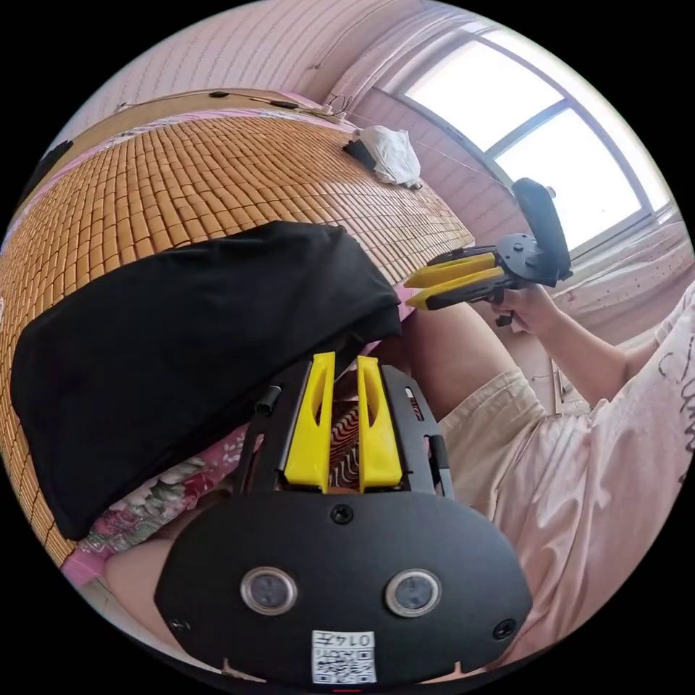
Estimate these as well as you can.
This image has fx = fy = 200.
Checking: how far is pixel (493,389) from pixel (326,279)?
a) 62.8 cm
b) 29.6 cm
b
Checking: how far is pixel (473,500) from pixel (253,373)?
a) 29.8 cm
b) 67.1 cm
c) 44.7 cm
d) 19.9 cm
a
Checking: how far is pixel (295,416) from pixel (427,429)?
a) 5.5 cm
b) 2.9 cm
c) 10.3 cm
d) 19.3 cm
a
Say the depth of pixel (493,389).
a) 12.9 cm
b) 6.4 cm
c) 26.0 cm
c
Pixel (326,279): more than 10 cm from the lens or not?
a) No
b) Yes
b
